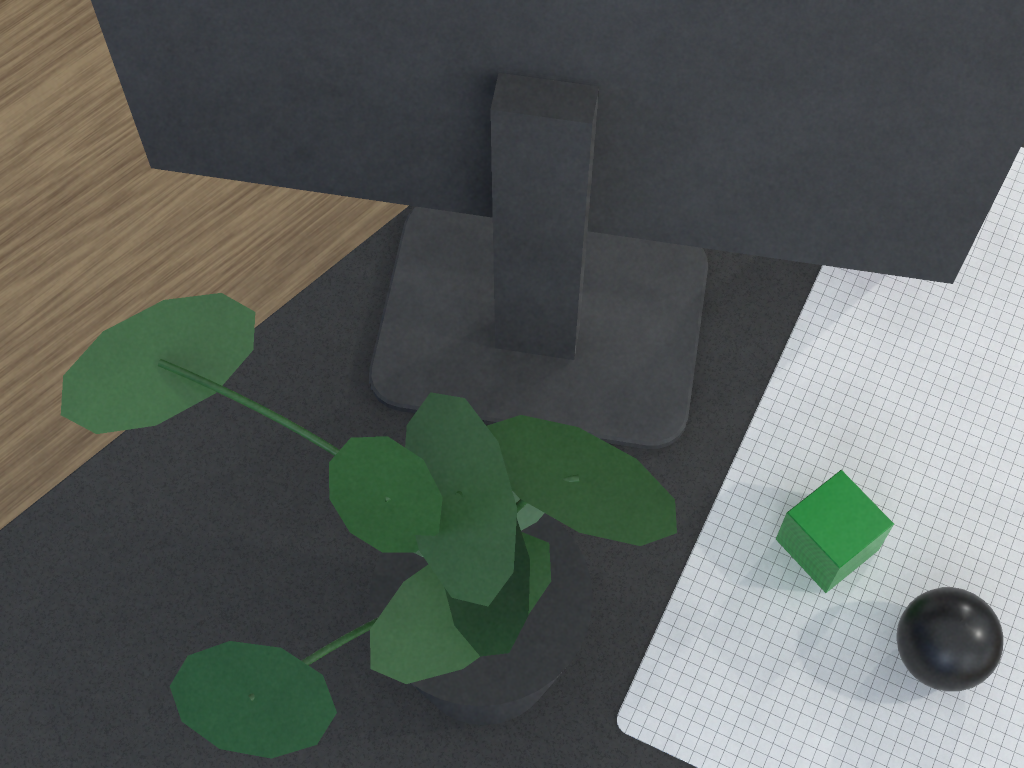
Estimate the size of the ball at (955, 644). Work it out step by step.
True span ≈ 6.2 cm
Edges: (911, 601), (987, 676)
Span in the image = √((987 − 911)² + (676 − 601)²) = 107 px
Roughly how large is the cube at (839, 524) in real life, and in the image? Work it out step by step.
True span ≈ 6.3 cm
Edges: (798, 563), (868, 498)
Span in the image = √((868 − 798)² + (563 − 498)²) = 96 px
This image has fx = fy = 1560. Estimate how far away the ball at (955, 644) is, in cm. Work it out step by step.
Depth = focal length × true span / span in the image = 1560 × 6.2 / 107 = 90.4 cm
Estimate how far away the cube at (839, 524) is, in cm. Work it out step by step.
Depth = focal length × true span / span in the image = 1560 × 6.3 / 96 = 102.4 cm
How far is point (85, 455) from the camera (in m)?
1.762
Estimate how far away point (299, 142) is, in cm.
93.8
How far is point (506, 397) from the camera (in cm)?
105.6
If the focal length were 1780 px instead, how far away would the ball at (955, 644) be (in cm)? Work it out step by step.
Depth = focal length × true span / span in the image = 1780 × 6.2 / 107 = 103.1 cm
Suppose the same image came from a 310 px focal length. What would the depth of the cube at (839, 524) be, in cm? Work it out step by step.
Depth = focal length × true span / span in the image = 310 × 6.3 / 96 = 20.3 cm
